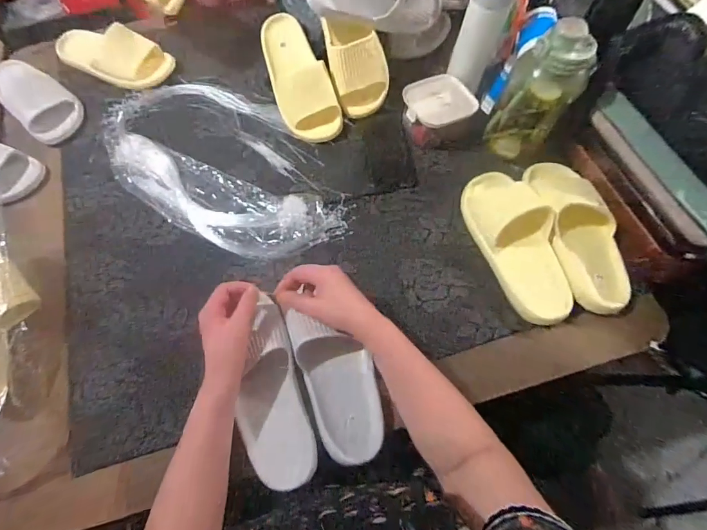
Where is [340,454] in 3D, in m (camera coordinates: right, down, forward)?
(-0.019, 0.236, 0.494)

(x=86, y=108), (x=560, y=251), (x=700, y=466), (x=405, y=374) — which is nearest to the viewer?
(x=405, y=374)

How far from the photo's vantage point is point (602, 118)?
2.217 ft

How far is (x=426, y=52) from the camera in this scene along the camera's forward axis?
2.665 ft

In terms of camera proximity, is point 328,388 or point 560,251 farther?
point 560,251

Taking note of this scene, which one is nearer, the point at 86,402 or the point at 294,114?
the point at 86,402

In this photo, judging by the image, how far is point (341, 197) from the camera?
68.4 cm

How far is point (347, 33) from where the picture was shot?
2.383ft

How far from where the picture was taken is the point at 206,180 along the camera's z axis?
68.1 centimetres

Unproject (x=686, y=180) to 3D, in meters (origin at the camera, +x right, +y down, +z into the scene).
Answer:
(0.451, -0.116, 0.602)

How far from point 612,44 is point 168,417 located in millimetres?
854

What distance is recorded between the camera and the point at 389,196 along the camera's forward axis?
0.700 metres

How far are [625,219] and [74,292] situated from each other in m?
0.874

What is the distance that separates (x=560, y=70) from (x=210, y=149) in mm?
576

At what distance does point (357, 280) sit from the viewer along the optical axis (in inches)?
24.61

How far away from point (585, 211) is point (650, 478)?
924 millimetres

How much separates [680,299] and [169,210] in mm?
789

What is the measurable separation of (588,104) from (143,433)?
2.748 feet

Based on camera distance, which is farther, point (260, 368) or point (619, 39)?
point (619, 39)

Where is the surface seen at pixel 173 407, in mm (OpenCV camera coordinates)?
(-255, 201, 532)

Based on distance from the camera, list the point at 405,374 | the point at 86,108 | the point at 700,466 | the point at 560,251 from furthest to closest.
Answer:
1. the point at 700,466
2. the point at 86,108
3. the point at 560,251
4. the point at 405,374

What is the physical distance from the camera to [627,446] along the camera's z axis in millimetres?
1169

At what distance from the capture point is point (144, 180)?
2.168ft
